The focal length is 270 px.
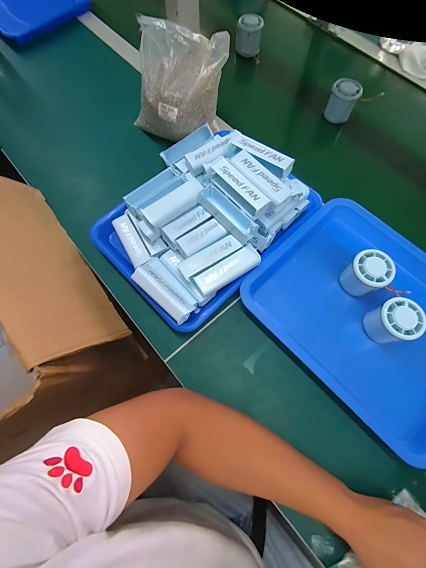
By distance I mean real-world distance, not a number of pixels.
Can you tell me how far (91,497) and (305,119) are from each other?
1025 mm

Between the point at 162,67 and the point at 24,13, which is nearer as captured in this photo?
the point at 162,67

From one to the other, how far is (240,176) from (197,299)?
19.0 centimetres

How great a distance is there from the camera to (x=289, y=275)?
1.492ft

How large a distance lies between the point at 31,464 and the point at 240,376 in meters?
0.265

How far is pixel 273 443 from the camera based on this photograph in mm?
346

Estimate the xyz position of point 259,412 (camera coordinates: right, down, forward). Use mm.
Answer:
(66, 180, 382)

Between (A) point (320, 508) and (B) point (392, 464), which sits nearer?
(A) point (320, 508)

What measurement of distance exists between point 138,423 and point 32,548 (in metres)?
0.128

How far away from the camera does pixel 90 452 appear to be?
22.6 cm

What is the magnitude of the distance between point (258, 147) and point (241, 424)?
39.6cm

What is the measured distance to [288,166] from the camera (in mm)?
397

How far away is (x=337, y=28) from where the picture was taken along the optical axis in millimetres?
686

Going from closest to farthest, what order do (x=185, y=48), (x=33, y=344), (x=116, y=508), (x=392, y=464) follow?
(x=116, y=508) → (x=33, y=344) → (x=392, y=464) → (x=185, y=48)

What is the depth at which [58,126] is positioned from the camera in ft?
2.037

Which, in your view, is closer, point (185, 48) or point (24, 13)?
point (185, 48)

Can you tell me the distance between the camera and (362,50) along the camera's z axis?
2.263ft

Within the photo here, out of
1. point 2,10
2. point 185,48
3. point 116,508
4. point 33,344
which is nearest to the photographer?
point 116,508

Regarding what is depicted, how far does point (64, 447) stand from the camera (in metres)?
0.224

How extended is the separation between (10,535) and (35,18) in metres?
1.018

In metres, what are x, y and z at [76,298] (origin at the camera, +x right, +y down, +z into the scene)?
(-0.201, 0.021, 0.401)

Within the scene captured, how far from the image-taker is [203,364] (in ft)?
1.327

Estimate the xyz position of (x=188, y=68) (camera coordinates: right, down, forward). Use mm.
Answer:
(-42, -372, 472)
